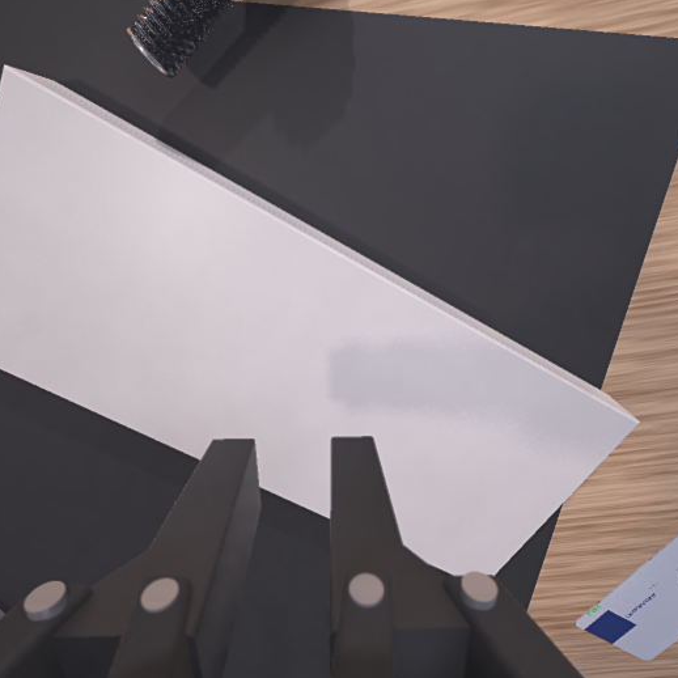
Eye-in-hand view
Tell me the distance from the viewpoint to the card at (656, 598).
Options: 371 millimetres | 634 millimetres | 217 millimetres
217 millimetres
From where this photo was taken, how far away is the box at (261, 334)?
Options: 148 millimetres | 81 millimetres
148 millimetres
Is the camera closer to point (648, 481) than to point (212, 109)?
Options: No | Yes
No
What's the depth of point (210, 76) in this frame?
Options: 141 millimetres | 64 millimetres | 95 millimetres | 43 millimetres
141 millimetres
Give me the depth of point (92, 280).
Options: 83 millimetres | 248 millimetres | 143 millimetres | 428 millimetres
143 millimetres
